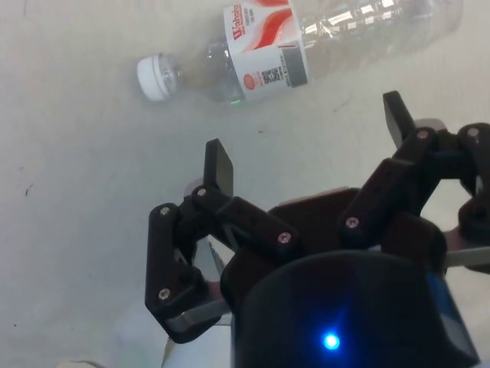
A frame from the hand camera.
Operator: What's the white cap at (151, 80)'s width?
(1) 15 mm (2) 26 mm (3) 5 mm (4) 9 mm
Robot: 2
